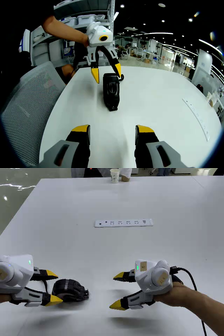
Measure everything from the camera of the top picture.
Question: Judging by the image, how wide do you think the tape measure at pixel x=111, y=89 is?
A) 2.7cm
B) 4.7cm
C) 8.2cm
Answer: B

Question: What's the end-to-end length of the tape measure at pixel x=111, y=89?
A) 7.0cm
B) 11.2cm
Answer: B

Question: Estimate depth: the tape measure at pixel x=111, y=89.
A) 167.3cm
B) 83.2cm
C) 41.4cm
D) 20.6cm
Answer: D

